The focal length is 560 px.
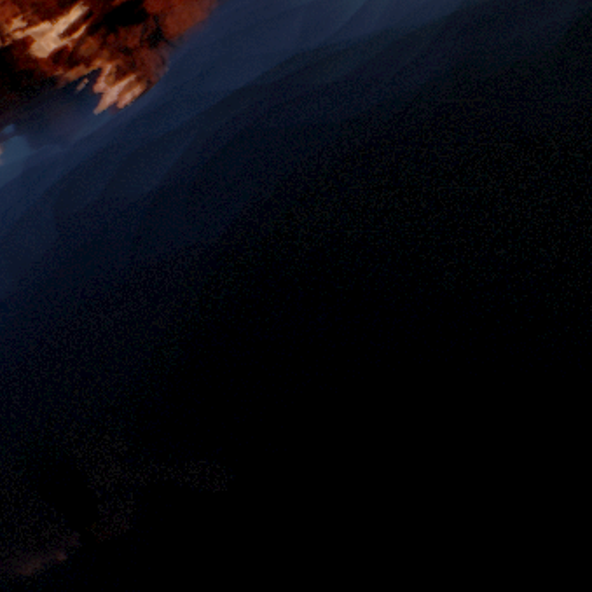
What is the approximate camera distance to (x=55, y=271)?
11663 mm

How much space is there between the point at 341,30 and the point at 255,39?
8.99 ft

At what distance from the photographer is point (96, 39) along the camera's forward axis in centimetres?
1980

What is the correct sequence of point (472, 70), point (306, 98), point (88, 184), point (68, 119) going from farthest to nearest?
point (68, 119)
point (88, 184)
point (306, 98)
point (472, 70)

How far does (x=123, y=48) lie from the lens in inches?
717

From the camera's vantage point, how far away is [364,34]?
1247 centimetres

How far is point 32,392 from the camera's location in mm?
9722

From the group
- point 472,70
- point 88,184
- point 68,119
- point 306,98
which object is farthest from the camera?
point 68,119

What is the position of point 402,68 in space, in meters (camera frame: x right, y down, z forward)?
(2.23, -4.72, 10.94)

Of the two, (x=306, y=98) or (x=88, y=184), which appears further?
(x=88, y=184)

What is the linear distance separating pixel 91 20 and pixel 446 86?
1703 centimetres

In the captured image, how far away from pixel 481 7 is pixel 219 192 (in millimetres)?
6799

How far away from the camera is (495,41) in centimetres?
1017

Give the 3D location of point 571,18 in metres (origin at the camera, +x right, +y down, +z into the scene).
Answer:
(5.22, -5.26, 9.57)

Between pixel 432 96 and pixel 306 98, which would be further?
pixel 306 98

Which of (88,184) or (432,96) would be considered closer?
(432,96)

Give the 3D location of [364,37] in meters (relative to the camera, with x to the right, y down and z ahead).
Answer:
(1.63, -6.06, 12.37)

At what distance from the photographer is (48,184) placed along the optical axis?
559 inches

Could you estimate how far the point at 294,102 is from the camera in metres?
11.9

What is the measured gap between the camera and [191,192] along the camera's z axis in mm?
11372

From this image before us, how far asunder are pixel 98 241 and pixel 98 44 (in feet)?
36.7

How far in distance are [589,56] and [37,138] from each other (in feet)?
47.1

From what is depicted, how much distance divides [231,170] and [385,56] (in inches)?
163
